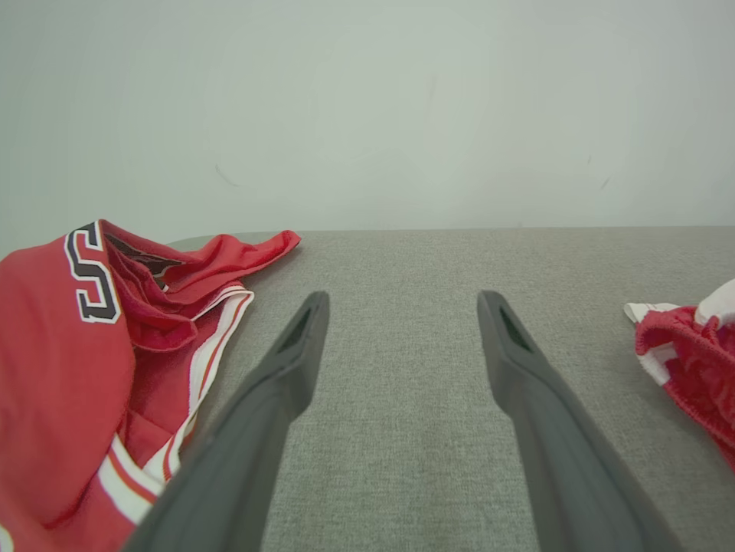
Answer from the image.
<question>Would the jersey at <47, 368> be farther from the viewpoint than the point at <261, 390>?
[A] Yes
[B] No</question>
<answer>A</answer>
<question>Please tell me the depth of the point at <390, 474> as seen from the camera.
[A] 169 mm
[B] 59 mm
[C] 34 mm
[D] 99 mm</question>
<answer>A</answer>
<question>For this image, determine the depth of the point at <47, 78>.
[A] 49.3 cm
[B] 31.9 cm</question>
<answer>A</answer>
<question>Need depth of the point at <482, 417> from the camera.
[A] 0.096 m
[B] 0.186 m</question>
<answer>B</answer>
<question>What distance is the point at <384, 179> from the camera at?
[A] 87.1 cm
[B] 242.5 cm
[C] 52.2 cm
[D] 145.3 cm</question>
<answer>C</answer>
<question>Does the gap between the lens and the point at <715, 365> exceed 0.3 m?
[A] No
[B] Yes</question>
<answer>A</answer>
